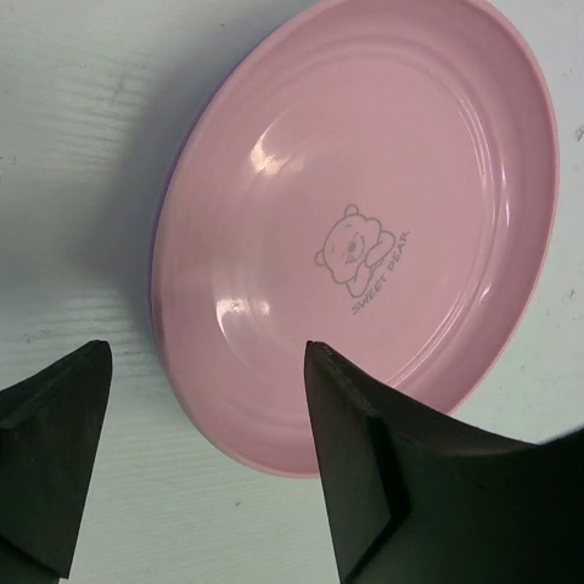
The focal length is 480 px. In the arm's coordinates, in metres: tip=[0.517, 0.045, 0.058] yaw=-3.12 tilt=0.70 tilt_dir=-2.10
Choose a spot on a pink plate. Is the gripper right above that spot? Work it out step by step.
Pink plate: at (360, 200)
Going straight down, the gripper lands at: (177, 322)
Error right in the image ≈ 0.089 m
Error up in the image ≈ 0.038 m
Image right, in the arm's axes = (cos(yaw), sin(yaw)) = (cos(-3.12), sin(-3.12)) = (-1.000, -0.022)
Image up, in the arm's axes = (-sin(yaw), cos(yaw)) = (0.022, -1.000)
Move = error right × image right + error up × image up = 0.089 × (-1.000, -0.022) + 0.038 × (0.022, -1.000) = (-0.088, -0.040) m
New position = tip + move = (0.517, 0.045) + (-0.088, -0.040) = (0.429, 0.005) m
Length of the move = √((-0.088)² + (-0.040)²) = 0.097 m
Lined up (within 0.02 m)? 0.097 ≥ 0.02, so no
